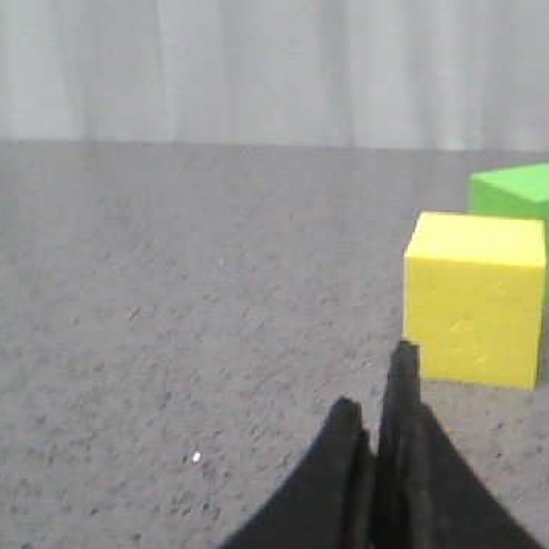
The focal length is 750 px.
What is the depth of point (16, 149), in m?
0.727
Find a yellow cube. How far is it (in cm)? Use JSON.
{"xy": [474, 268], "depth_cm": 31.7}
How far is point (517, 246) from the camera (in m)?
0.333
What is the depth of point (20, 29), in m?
0.727
